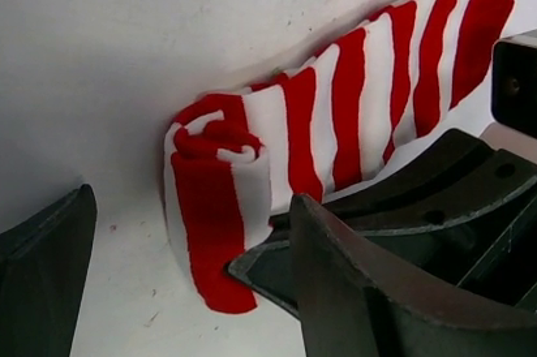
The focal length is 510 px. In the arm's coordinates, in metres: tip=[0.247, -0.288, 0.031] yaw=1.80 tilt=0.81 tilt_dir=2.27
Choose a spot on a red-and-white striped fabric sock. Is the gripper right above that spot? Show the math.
Red-and-white striped fabric sock: pixel (314, 130)
Where the gripper would land: (157, 178)
Offset right in the picture ≈ 0.070 m
Offset up in the picture ≈ -0.007 m (measured in the arm's xy plane; from this camera angle, the point appears above the landing spot)
Picture right, in the arm's axes = (cos(yaw), sin(yaw)) = (cos(1.80), sin(1.80)) = (-0.227, 0.974)
Picture up, in the arm's axes = (-sin(yaw), cos(yaw)) = (-0.974, -0.227)
Move = offset right × picture right + offset up × picture up = 0.070 × (-0.227, 0.974) + (-0.007) × (-0.974, -0.227) = (-0.009, 0.070) m
New position = tip + move = (0.247, -0.288) + (-0.009, 0.070) = (0.238, -0.218) m
Distance to move = √((-0.009)² + 0.070²) = 0.071 m
Lined up (within 0.02 m)? 0.071 ≥ 0.02, so no
